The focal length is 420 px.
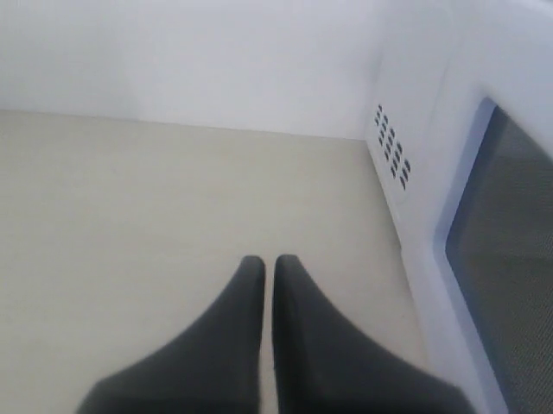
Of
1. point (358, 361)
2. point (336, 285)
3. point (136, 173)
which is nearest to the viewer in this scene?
point (358, 361)

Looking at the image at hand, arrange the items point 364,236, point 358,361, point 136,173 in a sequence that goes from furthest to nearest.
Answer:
point 136,173
point 364,236
point 358,361

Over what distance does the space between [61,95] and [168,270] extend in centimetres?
39.5

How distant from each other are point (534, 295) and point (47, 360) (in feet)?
1.119

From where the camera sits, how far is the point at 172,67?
0.624 metres

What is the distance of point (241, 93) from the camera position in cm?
64.3

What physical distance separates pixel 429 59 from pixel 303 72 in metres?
0.236

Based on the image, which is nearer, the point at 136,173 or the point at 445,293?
the point at 445,293

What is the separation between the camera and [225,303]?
8.7cm

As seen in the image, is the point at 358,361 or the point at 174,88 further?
the point at 174,88

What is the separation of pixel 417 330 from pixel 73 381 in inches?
11.00

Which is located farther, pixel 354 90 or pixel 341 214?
pixel 354 90

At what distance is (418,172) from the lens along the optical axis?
0.424 metres

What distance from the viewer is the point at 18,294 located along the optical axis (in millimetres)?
378

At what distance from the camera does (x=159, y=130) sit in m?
0.674

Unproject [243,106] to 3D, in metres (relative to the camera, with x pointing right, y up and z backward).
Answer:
(-0.049, 0.126, -0.655)

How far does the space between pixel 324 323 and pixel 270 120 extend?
60.2 centimetres

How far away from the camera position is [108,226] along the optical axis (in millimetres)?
465

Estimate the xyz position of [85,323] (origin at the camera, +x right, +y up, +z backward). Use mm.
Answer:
(-158, -113, -358)

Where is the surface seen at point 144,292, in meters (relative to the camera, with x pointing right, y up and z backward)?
(-0.119, -0.096, -0.390)

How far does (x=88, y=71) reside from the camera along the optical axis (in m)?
0.631

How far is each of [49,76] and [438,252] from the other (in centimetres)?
58.9

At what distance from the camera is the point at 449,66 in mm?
365
